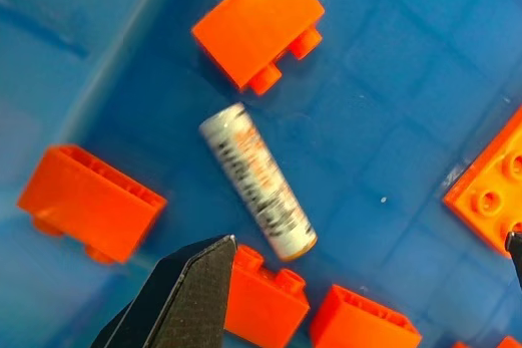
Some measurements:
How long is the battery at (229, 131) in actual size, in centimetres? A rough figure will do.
Probably 5 cm.
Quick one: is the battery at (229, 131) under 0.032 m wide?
yes
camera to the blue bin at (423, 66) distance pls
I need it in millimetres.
The camera is 135 mm from the blue bin at (423, 66).
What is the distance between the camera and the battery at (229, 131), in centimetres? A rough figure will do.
I'd estimate 12 cm.
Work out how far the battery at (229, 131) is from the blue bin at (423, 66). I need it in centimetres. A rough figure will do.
They're about 7 cm apart.
